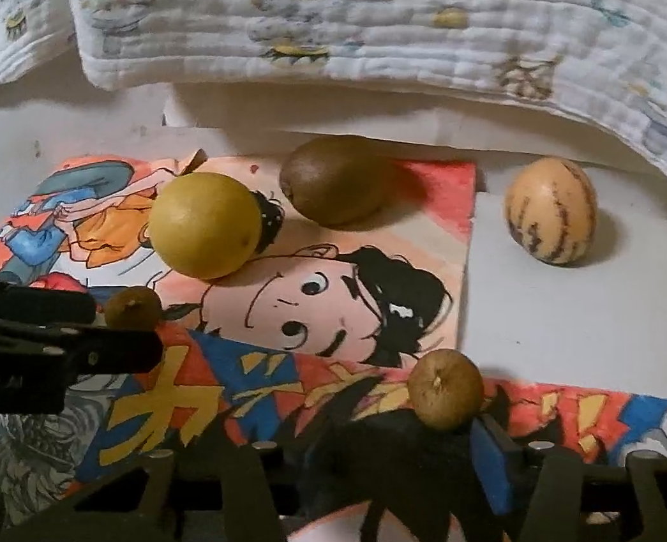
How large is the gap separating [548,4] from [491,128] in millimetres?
85

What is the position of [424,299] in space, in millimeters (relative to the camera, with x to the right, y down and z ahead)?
(43, 13, 224)

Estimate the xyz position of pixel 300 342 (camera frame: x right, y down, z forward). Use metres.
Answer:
(-0.015, 0.031, 0.210)

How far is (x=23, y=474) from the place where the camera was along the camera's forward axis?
6.44 inches

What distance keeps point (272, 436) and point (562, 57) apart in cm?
22.3

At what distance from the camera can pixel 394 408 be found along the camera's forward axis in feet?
0.568

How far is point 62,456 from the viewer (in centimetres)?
17.2

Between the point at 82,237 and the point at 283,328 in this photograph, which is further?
the point at 82,237

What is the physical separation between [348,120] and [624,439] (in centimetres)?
22.7

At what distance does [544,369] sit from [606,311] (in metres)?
0.054

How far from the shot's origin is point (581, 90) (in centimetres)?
21.0

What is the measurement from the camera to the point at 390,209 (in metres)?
0.286

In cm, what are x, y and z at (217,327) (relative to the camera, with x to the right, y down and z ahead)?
(-5.6, 2.6, 22.3)

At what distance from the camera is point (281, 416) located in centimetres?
18.0

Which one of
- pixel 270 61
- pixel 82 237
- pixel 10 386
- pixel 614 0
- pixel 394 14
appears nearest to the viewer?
pixel 10 386

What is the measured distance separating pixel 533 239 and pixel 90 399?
228 millimetres

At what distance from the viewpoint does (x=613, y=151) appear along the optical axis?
0.805ft

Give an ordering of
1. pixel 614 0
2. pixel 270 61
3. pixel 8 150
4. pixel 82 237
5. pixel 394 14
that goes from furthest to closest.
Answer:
pixel 8 150, pixel 82 237, pixel 270 61, pixel 394 14, pixel 614 0

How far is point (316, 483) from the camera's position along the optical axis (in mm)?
154

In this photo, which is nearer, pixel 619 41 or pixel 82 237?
pixel 619 41

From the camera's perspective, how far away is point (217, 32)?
0.235 meters

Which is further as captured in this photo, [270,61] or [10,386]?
[270,61]

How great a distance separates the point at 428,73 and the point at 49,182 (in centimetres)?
32.5
